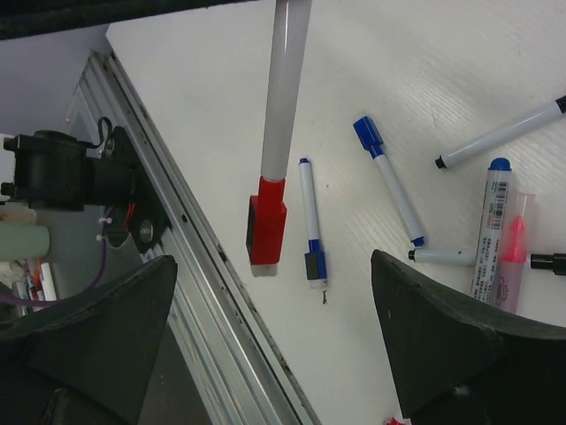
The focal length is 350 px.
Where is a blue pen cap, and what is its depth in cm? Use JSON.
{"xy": [366, 130], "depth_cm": 26.2}
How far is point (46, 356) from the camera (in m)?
0.068
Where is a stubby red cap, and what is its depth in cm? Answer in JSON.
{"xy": [268, 210], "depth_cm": 13.1}
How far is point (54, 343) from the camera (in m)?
0.070
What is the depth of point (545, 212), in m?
0.199
